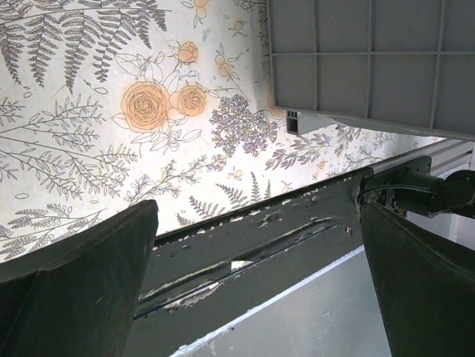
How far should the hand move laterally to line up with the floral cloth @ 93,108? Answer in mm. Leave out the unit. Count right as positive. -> -122
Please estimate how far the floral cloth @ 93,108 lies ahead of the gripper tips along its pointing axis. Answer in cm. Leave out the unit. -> 11.4
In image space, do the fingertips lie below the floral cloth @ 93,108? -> yes
